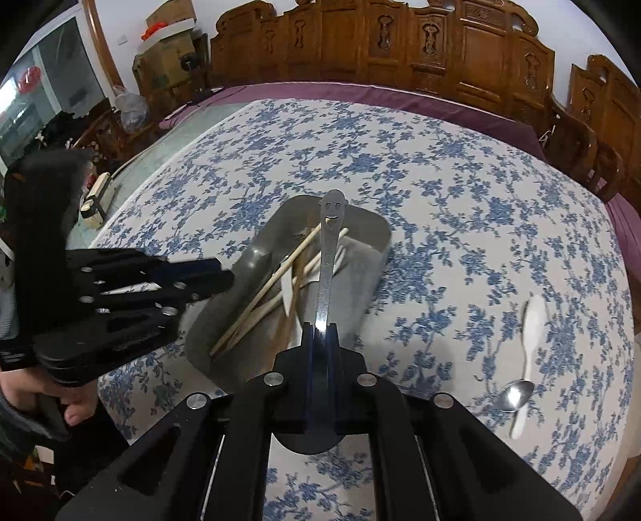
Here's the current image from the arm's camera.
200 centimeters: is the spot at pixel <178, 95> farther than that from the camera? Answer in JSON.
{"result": false}
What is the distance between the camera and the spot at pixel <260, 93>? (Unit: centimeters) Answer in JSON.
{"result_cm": 105.4}
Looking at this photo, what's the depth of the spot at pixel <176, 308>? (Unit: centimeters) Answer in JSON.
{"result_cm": 11.9}
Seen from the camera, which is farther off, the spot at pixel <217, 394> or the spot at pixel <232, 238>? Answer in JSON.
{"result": "spot at pixel <232, 238>"}
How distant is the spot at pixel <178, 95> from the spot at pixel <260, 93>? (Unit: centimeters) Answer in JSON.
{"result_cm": 72.4}
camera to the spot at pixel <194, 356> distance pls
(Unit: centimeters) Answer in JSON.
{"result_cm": 19.3}
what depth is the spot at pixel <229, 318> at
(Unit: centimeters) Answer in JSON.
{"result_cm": 23.9}
